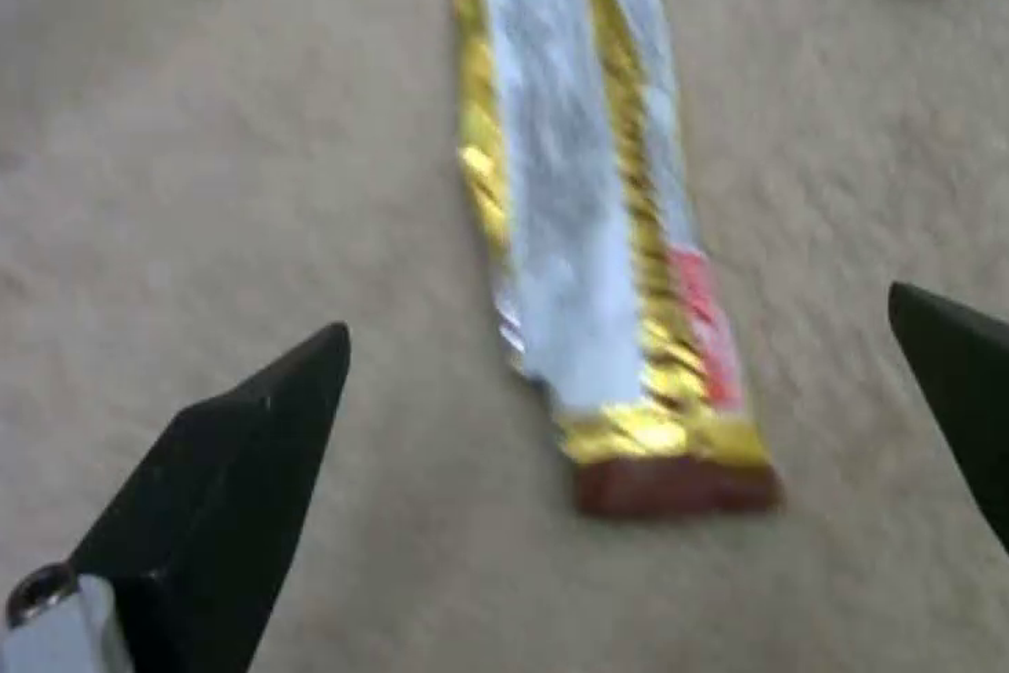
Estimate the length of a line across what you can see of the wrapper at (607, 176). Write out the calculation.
Actual size ≈ 5.9 cm
Edge pixels: (472, 209), (683, 158)
Size in the image = √((683 − 472)² + (209 − 158)²) = 217 px
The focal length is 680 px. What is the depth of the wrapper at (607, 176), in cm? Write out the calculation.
Depth = focal length × actual size / size in the image = 680 × 5.9 / 217 = 18.5 cm
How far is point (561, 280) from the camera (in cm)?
16.4
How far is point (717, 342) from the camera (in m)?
0.164
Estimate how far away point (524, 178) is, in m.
0.181
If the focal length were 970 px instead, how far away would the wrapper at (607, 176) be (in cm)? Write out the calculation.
Depth = focal length × actual size / size in the image = 970 × 5.9 / 217 = 26.4 cm
